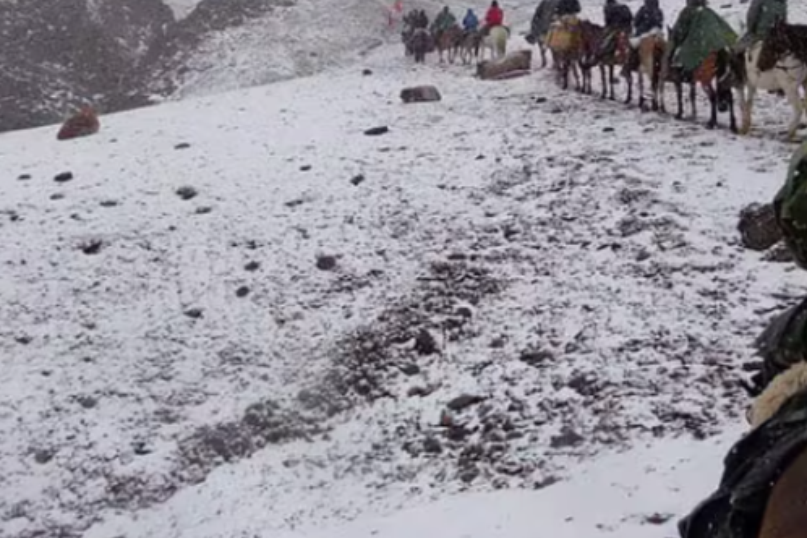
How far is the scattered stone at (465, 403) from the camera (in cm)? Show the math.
Edges: (449, 409), (480, 395)
Physical span ≈ 32.7 cm
Apparent span = sqrt((480 - 449)^2 + (409 - 395)^2) = 34 px
Focal length ≈ 820 px
Distance = focal length * physical span / apparent span = 820 * 32.7 / 34 = 788.6 cm
